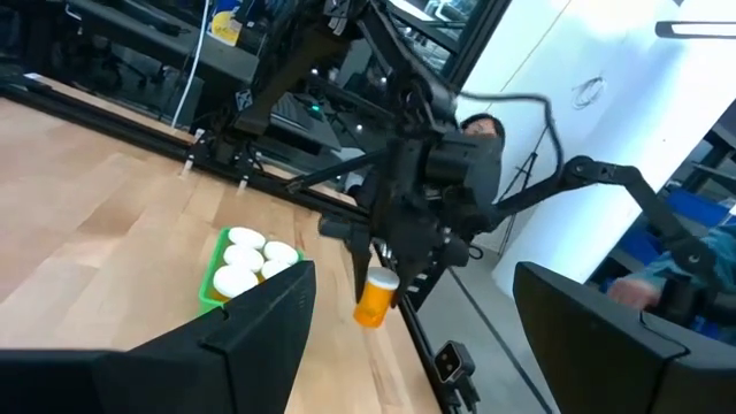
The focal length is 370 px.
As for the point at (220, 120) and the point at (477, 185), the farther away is the point at (220, 120).
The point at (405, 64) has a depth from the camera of 17.8 in.
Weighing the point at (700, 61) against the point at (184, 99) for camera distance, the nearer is the point at (184, 99).
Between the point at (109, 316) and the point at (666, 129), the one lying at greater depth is the point at (666, 129).
